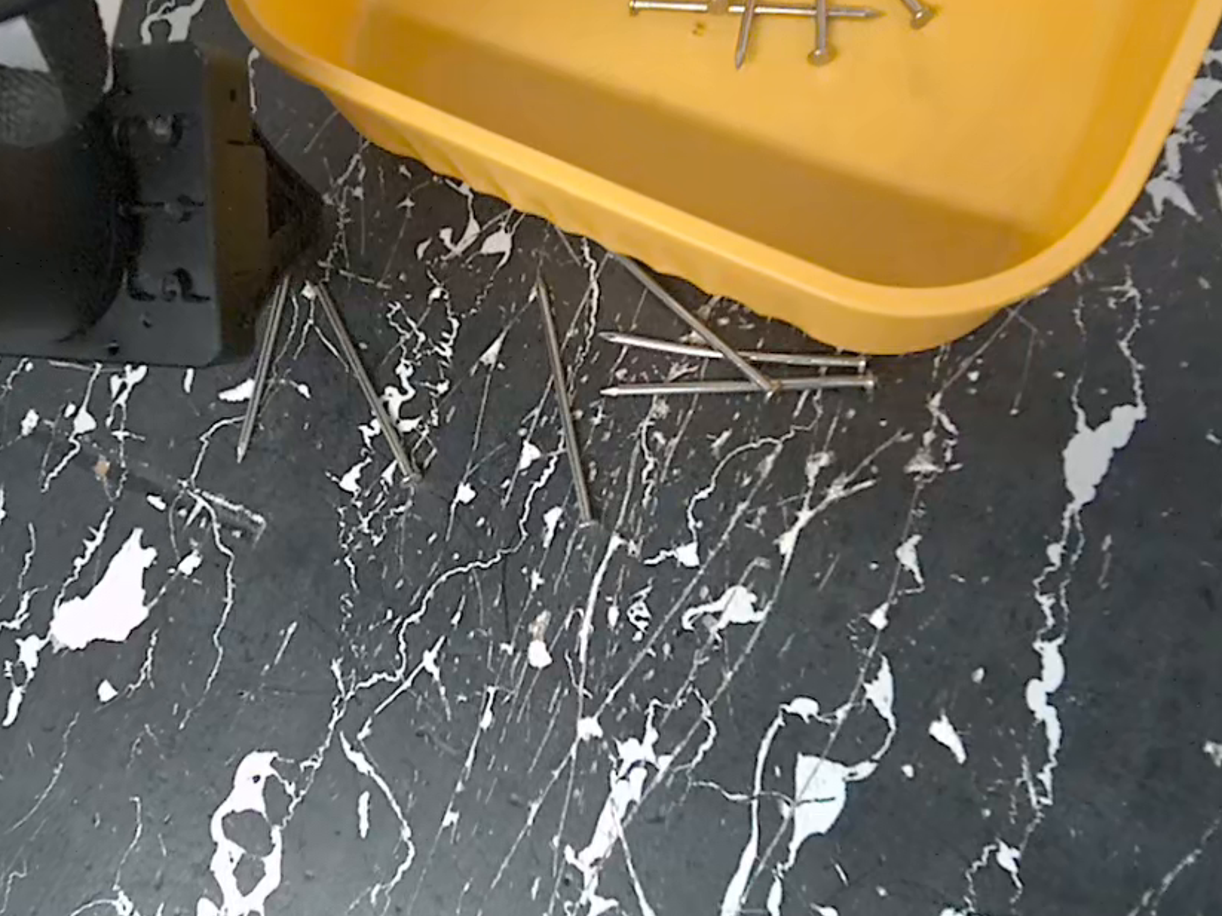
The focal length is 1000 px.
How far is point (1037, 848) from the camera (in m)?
0.242
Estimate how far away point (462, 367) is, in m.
0.305
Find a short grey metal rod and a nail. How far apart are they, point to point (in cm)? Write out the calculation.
Short grey metal rod: pixel (318, 293), depth ≈ 32.2 cm
Nail: pixel (535, 281), depth ≈ 30.6 cm
Offset in the image plane ≈ 7.0 cm
Depth offset = 32.2 − 30.6 = 1.6 cm
Straight-line distance = √(offset in the image plane² + depth offset²) = √(7.0² + 1.6²) = 7.2 cm
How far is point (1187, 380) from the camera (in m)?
0.258
